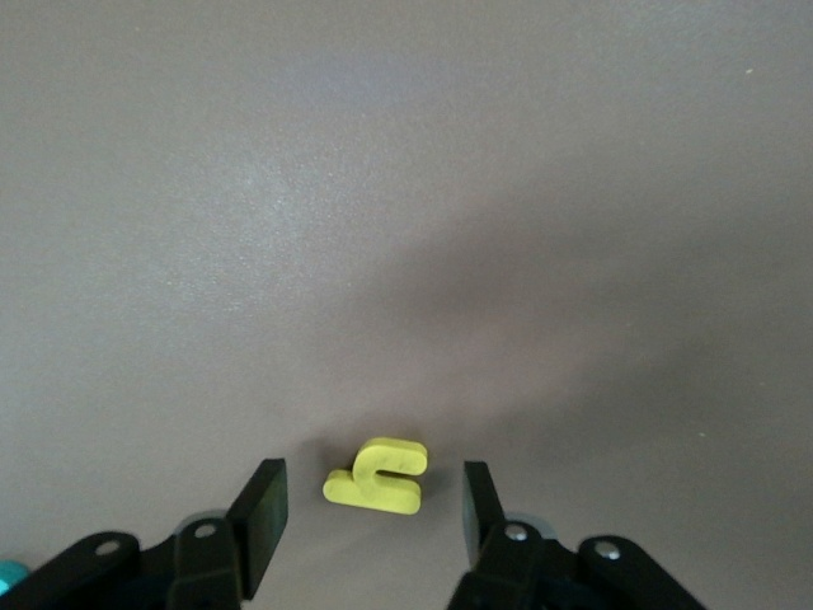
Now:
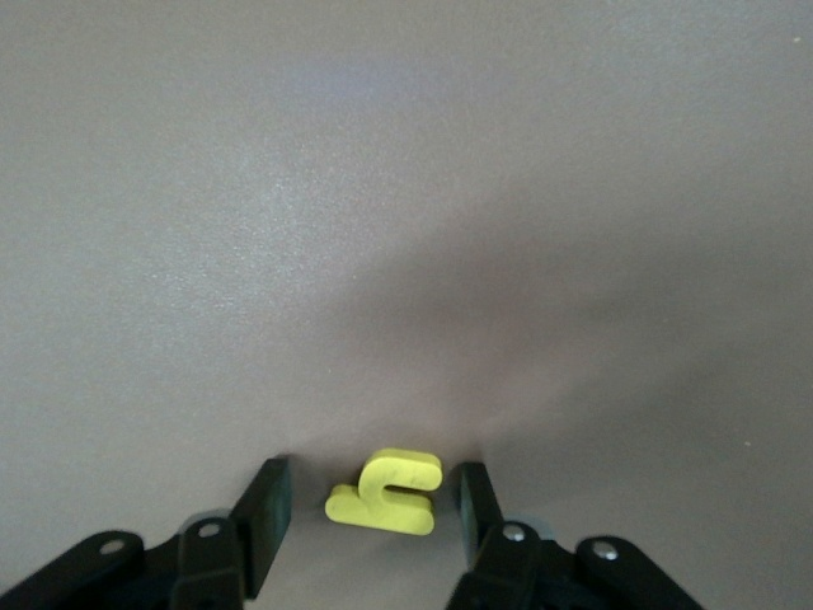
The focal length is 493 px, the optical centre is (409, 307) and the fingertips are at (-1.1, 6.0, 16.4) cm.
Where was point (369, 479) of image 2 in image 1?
[361, 465]
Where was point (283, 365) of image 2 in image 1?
[285, 363]
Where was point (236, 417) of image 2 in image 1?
[244, 409]
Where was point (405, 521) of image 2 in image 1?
[395, 502]
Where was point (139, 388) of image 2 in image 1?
[157, 383]
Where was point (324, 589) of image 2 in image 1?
[323, 561]
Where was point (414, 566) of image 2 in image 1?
[404, 542]
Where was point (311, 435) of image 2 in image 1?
[310, 426]
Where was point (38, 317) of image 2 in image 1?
[66, 319]
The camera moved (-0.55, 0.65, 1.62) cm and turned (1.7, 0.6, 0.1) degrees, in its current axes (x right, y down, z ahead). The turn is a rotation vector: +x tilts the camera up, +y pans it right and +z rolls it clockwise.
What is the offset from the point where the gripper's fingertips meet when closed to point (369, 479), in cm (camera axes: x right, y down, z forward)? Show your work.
Match in image 1: (361, 465)
Lens distortion: small
With the camera's turn undone = (361, 465) rotated by (-1.7, -0.6, -0.1) degrees = (356, 482)
Disparity in x = 356 - 369 = -13 px
Pixels from centre = 356 - 409 = -53 px
Depth = (focal length * move right - pixels from centre * move ahead) / disparity = (493 * (-0.55) - (-53) * 1.62) / (-13) = (-271.15 - (-85.86)) / (-13) = -185.29 / (-13) = 14.3 cm
Right of the camera = (x - centre x) * depth / focal length = (369 - 409) * 14.3 / 493 = -1.2 cm
Down from the camera = (y - centre y) * depth / focal length = (479 - 307) * 14.3 / 493 = 5.0 cm
Offset = (right, down, depth) - fingertips = (-1.2, 5.0, 14.3) - (-1.1, 6.0, 16.4) = (-0.1, -1.0, -2.1) cm
Between the fingers? maybe
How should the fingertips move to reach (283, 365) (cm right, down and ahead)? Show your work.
Match in image 1: (285, 363)
Lens distortion: small
With the camera's turn undone = (285, 363) rotated by (-1.7, -0.6, -0.1) degrees = (279, 378)
Disparity in y = 378 - 365 = 13 px
Pixels from centre = 378 - 307 = 71 px
Depth = (focal length * move down - pixels from centre * move ahead) / disparity = (493 * 0.65 - 71 * 1.62) / 13 = (320.45 - 115.02) / 13 = 205.43 / 13 = 15.8 cm
Right of the camera = (x - centre x) * depth / focal length = (283 - 409) * 15.8 / 493 = -4.0 cm
Down from the camera = (y - centre y) * depth / focal length = (365 - 307) * 15.8 / 493 = 1.9 cm
Offset = (right, down, depth) - fingertips = (-4.0, 1.9, 15.8) - (-1.1, 6.0, 16.4) = (-2.9, -4.1, -0.6) cm
Between the fingers? no
